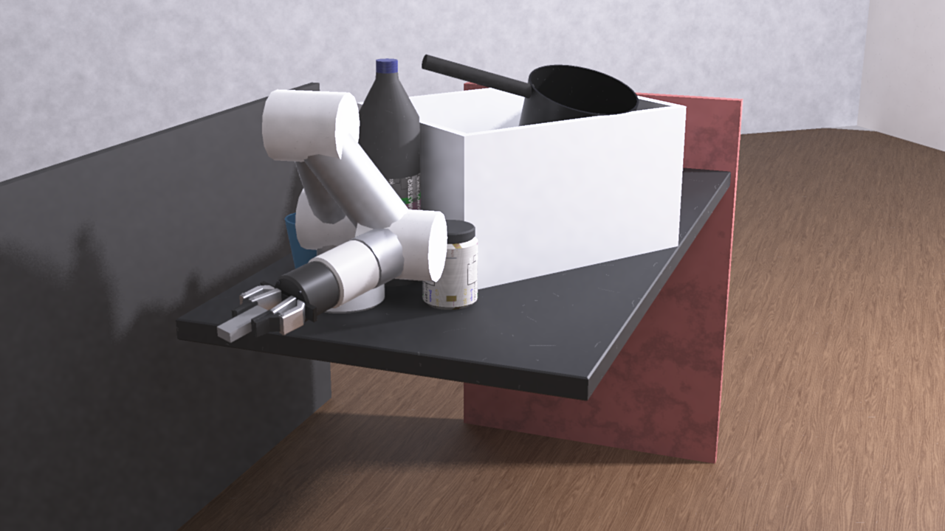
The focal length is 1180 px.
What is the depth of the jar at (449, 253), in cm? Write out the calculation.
Physical size ~ 11.9 cm
Edge pixels: (449, 220), (449, 309)
Apparent size = 309 - 220 = 89 px
Distance from the camera = focal length * physical size / apparent size = 1180 * 11.9 / 89 = 157.8 cm
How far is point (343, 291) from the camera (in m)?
1.352
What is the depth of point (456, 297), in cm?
155.8
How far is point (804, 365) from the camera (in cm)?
303.6
